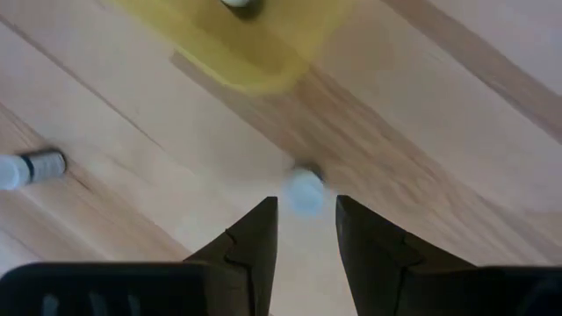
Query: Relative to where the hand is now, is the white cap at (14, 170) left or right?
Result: left
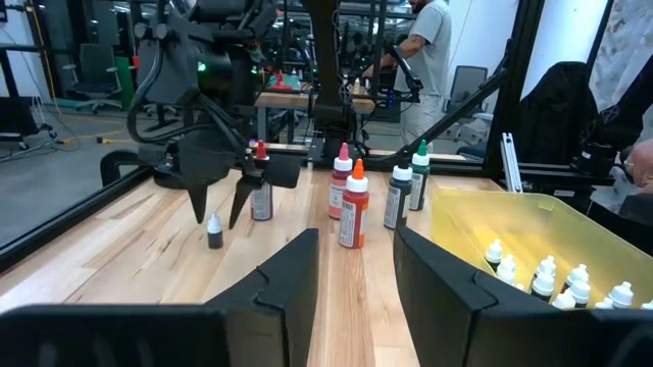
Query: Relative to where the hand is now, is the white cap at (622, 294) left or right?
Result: right
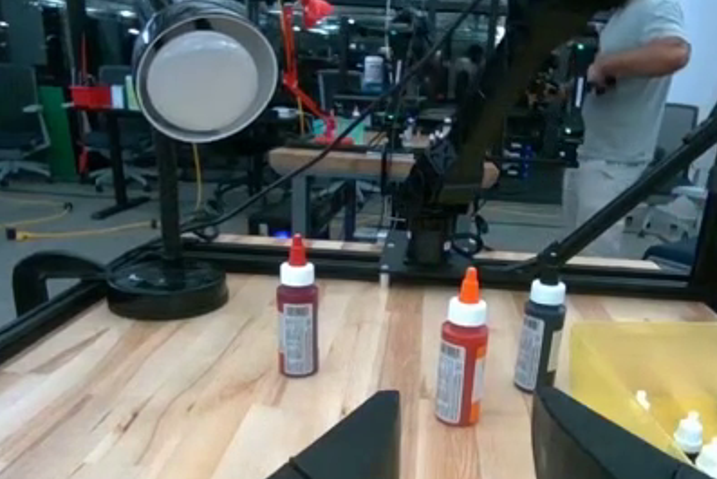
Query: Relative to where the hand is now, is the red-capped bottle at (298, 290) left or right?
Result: left
